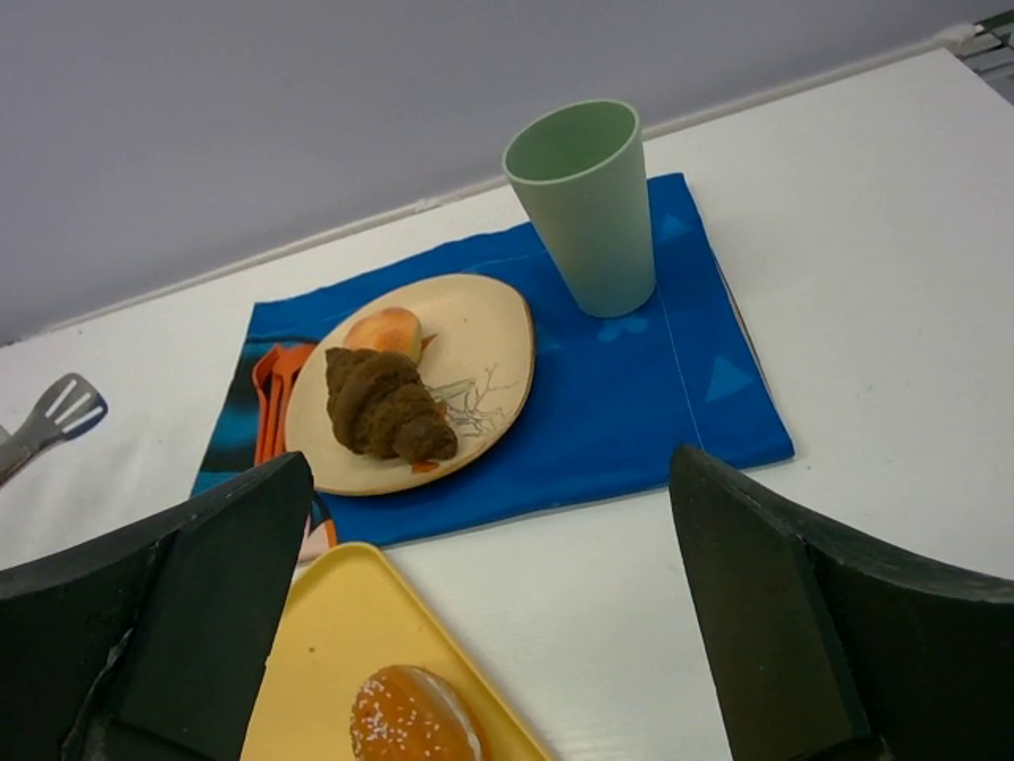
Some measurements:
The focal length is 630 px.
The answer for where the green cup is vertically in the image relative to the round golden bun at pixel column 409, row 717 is up.
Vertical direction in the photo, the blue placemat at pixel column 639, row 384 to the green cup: up.
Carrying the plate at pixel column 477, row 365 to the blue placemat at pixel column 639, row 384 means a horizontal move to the right in the frame.
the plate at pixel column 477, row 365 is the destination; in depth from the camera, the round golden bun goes farther
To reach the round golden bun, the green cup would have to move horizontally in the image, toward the left.
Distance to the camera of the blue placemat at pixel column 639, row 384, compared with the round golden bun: farther.
